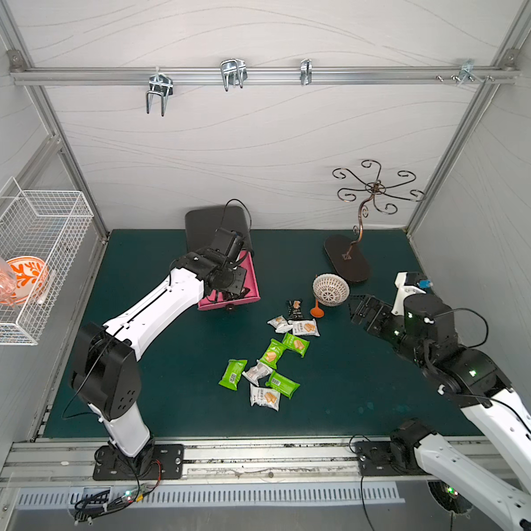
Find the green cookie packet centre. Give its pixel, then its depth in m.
(271, 356), 0.911 m
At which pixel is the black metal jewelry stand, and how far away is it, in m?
(353, 268), 1.110 m
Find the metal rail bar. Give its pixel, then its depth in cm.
(498, 77), 80.8 cm
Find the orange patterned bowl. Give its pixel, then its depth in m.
(31, 273), 0.686 m
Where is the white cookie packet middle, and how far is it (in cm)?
(260, 371), 87.6 cm
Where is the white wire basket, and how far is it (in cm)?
(21, 252), 75.5 cm
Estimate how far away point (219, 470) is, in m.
0.743
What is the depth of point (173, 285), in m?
0.563
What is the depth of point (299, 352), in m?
0.922
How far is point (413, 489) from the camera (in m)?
0.725
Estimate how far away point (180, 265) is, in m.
0.608
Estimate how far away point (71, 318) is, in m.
1.054
